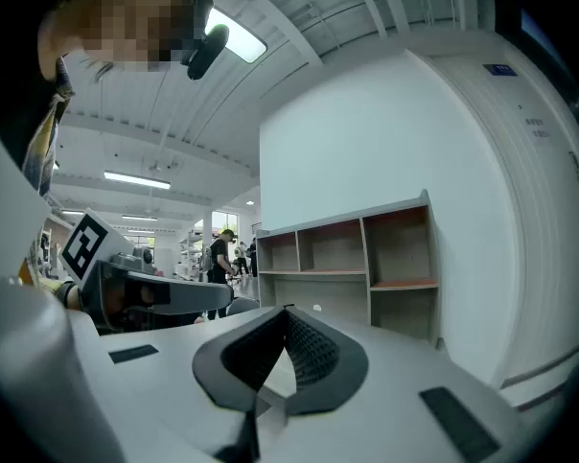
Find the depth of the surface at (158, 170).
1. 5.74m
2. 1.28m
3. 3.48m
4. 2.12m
4
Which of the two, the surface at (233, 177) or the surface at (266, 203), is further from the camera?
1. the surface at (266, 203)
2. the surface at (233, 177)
2
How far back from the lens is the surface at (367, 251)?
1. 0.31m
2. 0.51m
2
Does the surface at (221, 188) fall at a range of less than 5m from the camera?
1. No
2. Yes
2
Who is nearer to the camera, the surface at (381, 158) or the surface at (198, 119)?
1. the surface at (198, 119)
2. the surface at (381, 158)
2
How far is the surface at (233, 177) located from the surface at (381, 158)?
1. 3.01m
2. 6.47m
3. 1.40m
1
